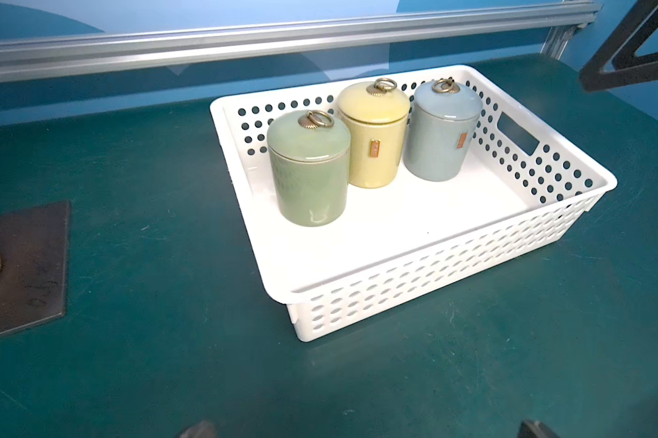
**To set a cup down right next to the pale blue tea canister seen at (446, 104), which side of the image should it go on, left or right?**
right

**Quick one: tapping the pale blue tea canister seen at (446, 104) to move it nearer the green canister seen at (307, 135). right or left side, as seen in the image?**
right

